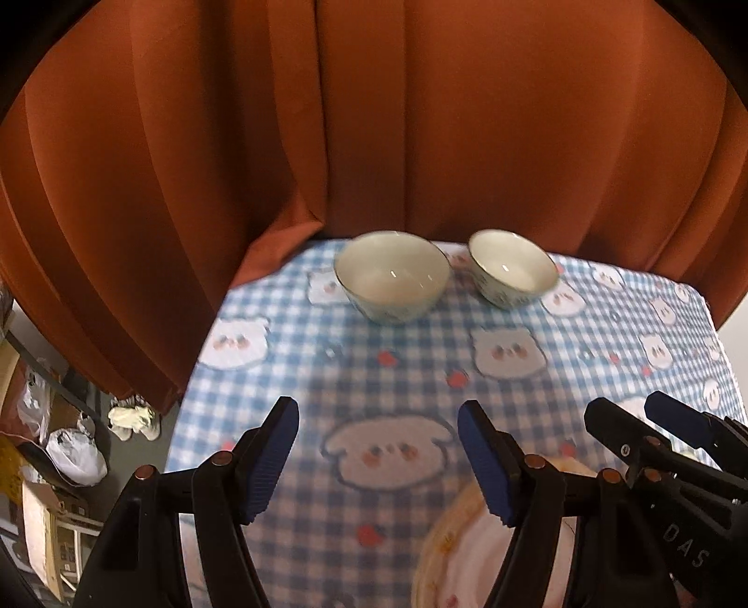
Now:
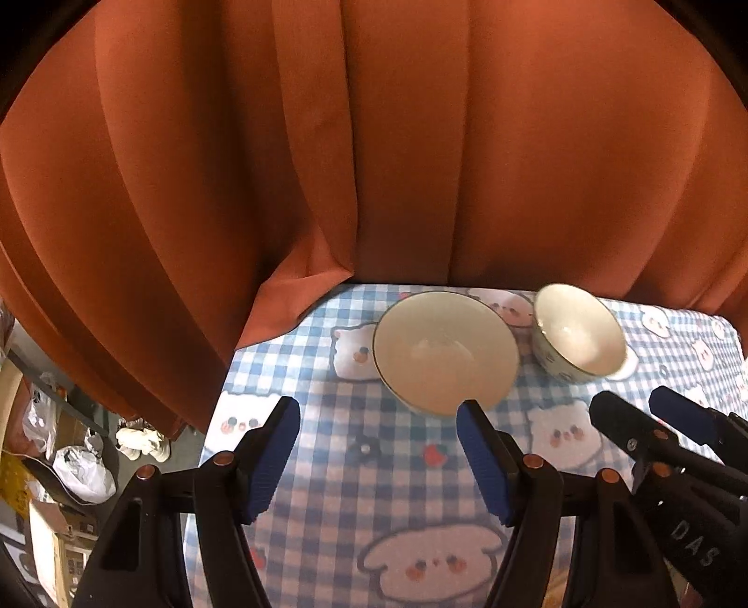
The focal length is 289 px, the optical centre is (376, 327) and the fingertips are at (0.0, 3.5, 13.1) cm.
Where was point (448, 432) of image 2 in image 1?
[399, 340]
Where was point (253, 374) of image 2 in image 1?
[243, 305]
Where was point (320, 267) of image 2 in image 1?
[299, 220]
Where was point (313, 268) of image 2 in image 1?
[293, 221]
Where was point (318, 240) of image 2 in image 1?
[298, 199]
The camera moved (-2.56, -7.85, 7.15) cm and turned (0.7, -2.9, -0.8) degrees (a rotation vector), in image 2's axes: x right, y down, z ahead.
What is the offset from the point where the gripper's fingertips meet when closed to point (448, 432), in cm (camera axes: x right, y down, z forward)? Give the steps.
In image 1: (399, 340)
Lens distortion: too large to triangulate
Estimated depth ≈ 25.4 cm
Right of the camera ≈ 6.7 cm
Down from the camera ≈ 9.9 cm
From the fingertips = (right, down, depth) − fingertips = (6.7, 9.9, 25.4) − (0.0, 3.5, 13.1) = (6.7, 6.4, 12.3) cm
Between the fingers? no
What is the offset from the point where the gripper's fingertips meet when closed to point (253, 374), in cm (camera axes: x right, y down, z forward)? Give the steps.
In image 1: (243, 305)
Lens distortion: too large to triangulate
Estimated depth ≈ 29.2 cm
Right of the camera ≈ -13.5 cm
Down from the camera ≈ 5.2 cm
From the fingertips = (right, down, depth) − fingertips = (-13.5, 5.2, 29.2) − (0.0, 3.5, 13.1) = (-13.5, 1.7, 16.1) cm
Between the fingers? no
